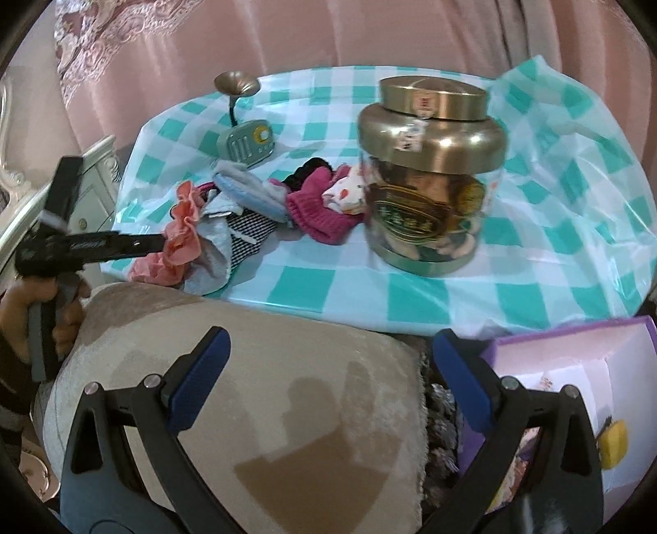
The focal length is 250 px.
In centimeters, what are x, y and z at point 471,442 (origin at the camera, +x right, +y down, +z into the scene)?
(10.5, 14.1, 13.0)

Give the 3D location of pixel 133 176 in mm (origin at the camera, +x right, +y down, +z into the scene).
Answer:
(-429, -171, 401)

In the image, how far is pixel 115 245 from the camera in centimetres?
15.0

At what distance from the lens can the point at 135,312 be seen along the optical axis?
19.9 cm

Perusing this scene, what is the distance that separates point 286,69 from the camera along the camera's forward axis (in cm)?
55.4

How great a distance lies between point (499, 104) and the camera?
387 mm

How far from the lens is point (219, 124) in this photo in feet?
1.676

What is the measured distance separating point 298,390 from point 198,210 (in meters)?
0.202

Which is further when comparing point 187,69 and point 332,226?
point 187,69

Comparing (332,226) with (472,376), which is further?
(332,226)

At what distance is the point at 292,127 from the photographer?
57.1cm

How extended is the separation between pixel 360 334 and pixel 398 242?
0.089 metres

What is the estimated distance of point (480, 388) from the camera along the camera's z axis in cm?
6.4

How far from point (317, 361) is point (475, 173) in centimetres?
17.7

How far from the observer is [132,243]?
0.570 feet

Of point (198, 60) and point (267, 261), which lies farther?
point (198, 60)

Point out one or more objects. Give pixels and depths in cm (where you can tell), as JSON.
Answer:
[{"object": "pink cloth", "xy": [184, 229], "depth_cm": 22.3}, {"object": "open purple box", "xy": [575, 362]}, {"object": "gold lid", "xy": [433, 147], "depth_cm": 14.8}, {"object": "beige cushion", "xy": [255, 390], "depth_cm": 14.6}, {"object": "small green radio-shaped speaker", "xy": [246, 141], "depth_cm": 45.2}]

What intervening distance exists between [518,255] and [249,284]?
0.304 meters
